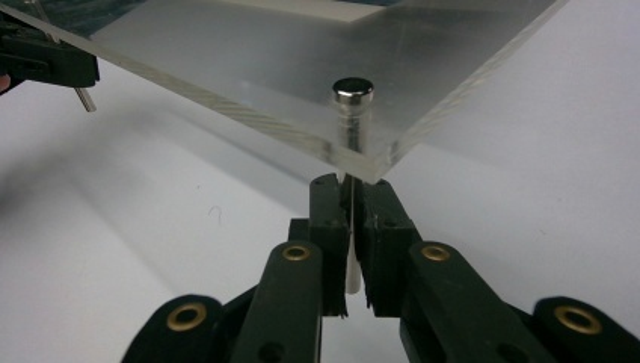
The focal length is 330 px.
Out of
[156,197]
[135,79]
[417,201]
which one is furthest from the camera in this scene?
[135,79]

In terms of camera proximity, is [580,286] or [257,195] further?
[257,195]

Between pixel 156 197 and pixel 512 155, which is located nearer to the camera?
pixel 512 155

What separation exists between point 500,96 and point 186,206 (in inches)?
7.74

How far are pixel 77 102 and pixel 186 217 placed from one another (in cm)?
24.5

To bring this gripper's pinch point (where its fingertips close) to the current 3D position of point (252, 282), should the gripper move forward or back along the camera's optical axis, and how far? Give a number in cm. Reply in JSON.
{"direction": "forward", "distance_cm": 4.3}

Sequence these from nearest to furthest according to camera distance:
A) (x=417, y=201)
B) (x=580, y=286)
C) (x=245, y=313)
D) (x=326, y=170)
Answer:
1. (x=245, y=313)
2. (x=580, y=286)
3. (x=417, y=201)
4. (x=326, y=170)

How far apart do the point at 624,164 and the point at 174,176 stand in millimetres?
245

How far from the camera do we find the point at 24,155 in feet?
0.97

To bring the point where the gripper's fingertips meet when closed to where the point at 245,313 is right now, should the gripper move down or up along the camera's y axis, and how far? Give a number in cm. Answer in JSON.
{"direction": "down", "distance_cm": 1.9}

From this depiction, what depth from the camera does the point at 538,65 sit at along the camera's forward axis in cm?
19.5

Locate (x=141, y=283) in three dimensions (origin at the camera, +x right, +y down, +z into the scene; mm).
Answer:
(-94, 54, 173)

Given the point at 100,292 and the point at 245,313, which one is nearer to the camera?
the point at 245,313

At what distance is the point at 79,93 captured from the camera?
22.3 centimetres

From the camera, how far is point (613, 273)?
0.12 metres

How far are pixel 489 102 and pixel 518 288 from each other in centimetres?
10.8

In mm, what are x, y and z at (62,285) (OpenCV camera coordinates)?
(-147, 59, 186)

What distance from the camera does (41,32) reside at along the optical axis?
19.8 centimetres

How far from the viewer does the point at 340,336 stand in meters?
0.13

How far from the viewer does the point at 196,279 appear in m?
0.17

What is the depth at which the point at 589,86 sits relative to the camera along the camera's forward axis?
0.17 metres

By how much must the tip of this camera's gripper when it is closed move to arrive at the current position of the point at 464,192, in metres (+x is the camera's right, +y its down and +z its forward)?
(0.060, -0.001, 0.044)

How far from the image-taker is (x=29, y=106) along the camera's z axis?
0.36m

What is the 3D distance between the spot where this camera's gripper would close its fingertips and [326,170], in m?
0.08

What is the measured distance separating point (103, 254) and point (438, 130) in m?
0.21

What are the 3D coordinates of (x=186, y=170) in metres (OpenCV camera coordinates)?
(-0.090, -0.007, 0.221)

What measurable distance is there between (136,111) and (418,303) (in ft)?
1.00
